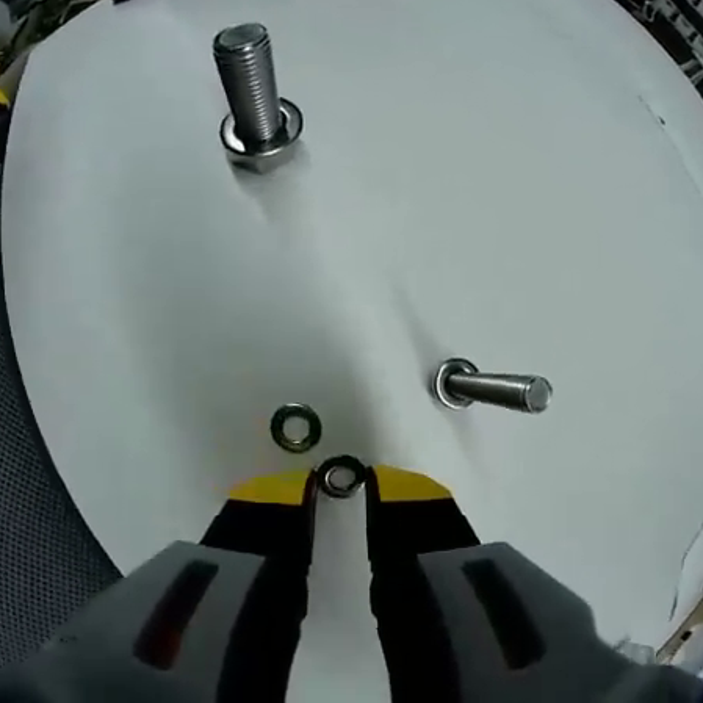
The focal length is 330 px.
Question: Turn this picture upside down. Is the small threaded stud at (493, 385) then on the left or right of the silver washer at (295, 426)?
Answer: Left.

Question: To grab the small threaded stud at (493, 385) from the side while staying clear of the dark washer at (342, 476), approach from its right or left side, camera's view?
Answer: Right.

